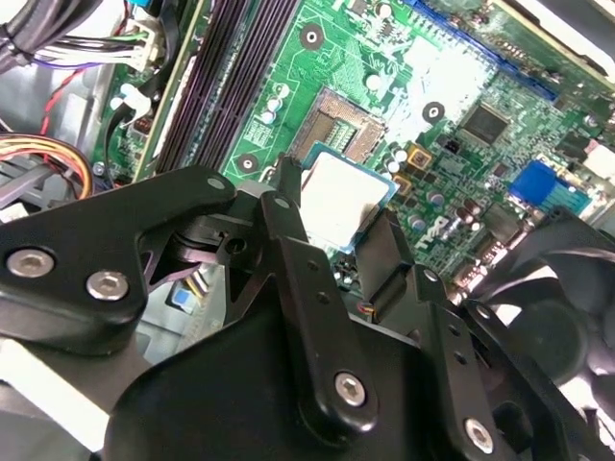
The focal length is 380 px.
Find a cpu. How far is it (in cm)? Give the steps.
Pixel: (341, 197)
Edges: (316, 237), (356, 164)
Size in the image = sqrt((356 - 316)^2 + (237 - 164)^2) = 83 px
Physical size: about 3.4 cm
Depth = focal length * physical size / size in the image = 380 * 3.4 / 83 = 15.6 cm
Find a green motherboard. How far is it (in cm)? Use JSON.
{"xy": [461, 58], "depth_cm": 18.9}
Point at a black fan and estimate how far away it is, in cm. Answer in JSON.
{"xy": [567, 289], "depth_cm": 16.0}
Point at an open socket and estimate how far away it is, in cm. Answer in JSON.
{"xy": [341, 126], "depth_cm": 20.5}
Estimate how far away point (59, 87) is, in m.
0.207
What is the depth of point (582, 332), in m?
0.140
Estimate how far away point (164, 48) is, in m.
0.170
